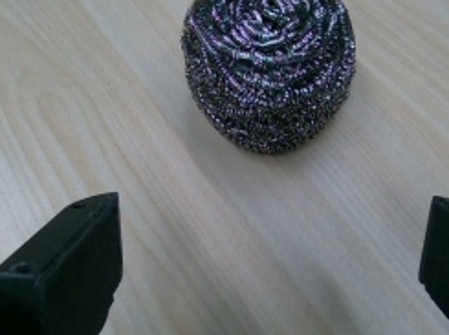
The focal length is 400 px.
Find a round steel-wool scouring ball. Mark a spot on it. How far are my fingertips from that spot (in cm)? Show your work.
Where the fingertips would meet: at (263, 215), depth ≈ 11.2 cm
Round steel-wool scouring ball: at (268, 33), depth ≈ 12.2 cm
Ahead = object depth − fingertip depth = 12.2 − 11.2 = 1.0 cm
Right of the fingertips ≈ 0.2 cm
Down from the fingertips ≈ -5.5 cm
Distance = √(ahead² + right² + down²) = √(1.0² + 0.2² + (-5.5)²) = 5.6 cm
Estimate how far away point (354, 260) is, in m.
0.136
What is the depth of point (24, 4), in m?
0.174
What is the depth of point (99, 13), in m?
0.173
